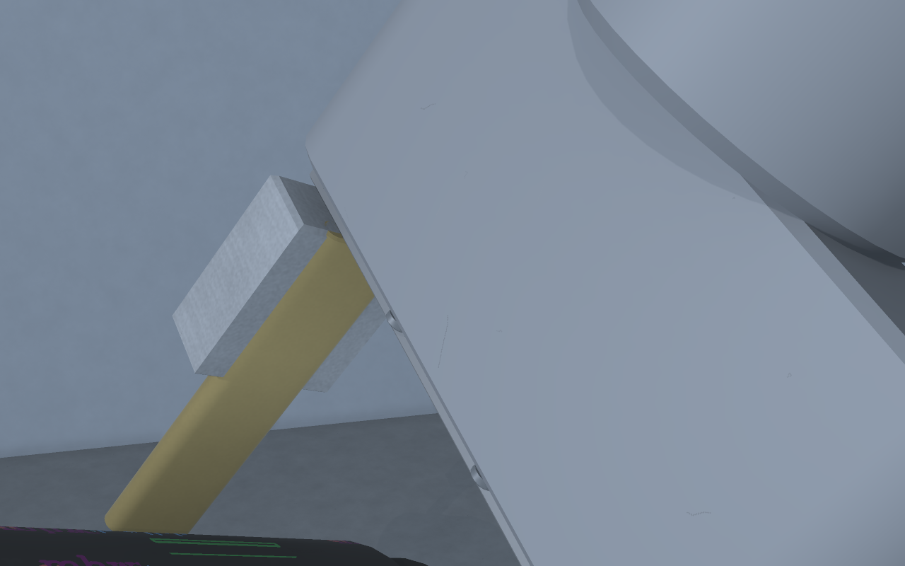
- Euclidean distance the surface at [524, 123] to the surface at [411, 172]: 2.6 centimetres.
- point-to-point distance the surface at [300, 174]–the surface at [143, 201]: 39.1 centimetres.
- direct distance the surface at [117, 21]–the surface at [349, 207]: 285.8 centimetres.
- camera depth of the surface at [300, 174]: 312.6 centimetres.
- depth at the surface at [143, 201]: 305.6 centimetres.
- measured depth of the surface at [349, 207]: 22.1 centimetres.
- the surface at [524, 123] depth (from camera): 19.4 centimetres.
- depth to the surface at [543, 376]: 18.2 centimetres.
